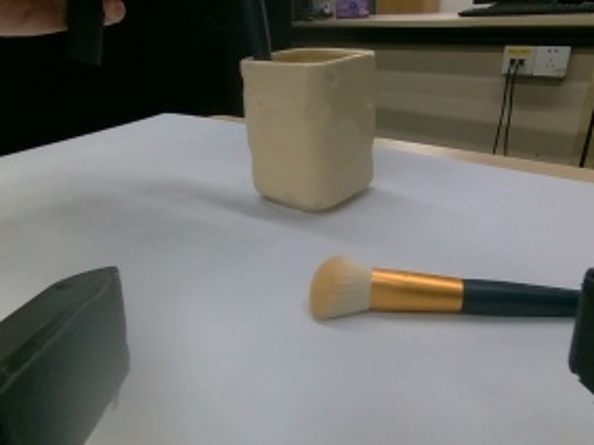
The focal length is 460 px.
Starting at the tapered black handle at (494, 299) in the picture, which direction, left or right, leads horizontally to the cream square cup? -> left
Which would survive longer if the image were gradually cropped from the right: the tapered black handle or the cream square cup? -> the cream square cup
